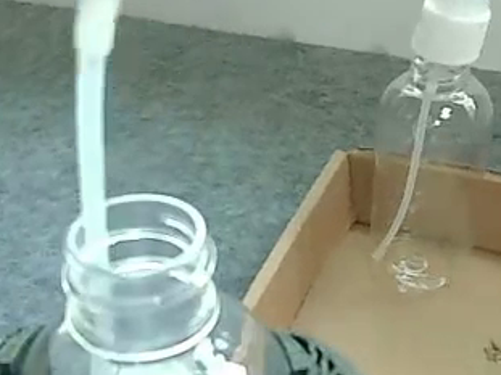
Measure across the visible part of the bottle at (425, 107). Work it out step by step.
Physical size ~ 3.9 cm
Endpoints: (380, 103), (492, 113)
Size in pixels = sqrt((492 - 380)**2 + (113 - 103)**2) = 112 px
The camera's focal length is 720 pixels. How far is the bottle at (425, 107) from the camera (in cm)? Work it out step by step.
Depth = focal length * physical size / size in pixels = 720 * 3.9 / 112 = 25.1 cm
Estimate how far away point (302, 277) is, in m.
0.30
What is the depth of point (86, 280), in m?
0.10
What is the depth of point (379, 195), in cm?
29.5
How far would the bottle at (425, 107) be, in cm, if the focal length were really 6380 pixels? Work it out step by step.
Depth = focal length * physical size / size in pixels = 6380 * 3.9 / 112 = 222.2 cm
